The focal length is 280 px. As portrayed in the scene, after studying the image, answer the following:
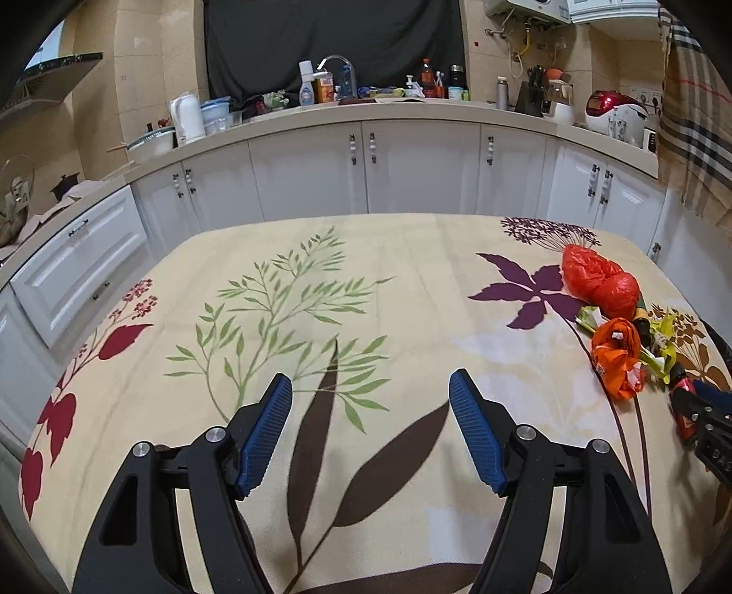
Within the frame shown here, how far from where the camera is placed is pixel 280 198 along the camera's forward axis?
104.0 centimetres

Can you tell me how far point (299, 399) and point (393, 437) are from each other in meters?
0.06

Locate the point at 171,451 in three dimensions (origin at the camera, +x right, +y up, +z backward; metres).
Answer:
(-0.066, -0.048, -0.067)

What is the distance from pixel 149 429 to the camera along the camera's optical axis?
142mm

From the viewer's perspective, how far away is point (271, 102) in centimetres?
119.9

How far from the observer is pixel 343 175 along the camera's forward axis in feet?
3.24

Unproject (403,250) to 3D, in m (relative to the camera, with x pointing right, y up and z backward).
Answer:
(0.037, 0.063, -0.305)

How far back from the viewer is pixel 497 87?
1.05m

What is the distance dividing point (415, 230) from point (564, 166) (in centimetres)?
98.3

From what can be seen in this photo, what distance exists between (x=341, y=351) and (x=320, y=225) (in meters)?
0.24

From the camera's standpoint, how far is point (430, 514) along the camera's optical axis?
0.358ft

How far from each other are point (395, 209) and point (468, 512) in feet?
3.59

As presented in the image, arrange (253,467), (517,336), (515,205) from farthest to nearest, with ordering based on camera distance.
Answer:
(515,205) → (517,336) → (253,467)

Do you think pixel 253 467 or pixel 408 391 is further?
pixel 408 391

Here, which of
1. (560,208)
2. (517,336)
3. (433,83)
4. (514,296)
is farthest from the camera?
(433,83)

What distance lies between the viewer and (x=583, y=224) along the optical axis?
79.0cm

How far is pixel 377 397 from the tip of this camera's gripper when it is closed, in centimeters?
4.3

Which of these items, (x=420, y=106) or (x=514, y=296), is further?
(x=420, y=106)

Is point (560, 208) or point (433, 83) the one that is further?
point (433, 83)

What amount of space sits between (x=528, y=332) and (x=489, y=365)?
51mm

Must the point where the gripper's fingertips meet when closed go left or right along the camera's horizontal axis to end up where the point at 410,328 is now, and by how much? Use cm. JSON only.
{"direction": "right", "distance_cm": 3.1}

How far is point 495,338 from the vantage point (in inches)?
7.75

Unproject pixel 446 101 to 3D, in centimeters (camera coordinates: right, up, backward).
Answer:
(41.9, 113.1, -120.0)

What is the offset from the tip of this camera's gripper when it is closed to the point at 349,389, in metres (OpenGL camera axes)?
(-0.013, -0.018, -0.042)

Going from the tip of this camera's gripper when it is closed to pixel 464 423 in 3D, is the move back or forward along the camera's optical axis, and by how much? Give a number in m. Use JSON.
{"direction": "back", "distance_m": 0.032}

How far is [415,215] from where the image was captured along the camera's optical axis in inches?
14.91

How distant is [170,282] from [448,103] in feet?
3.26
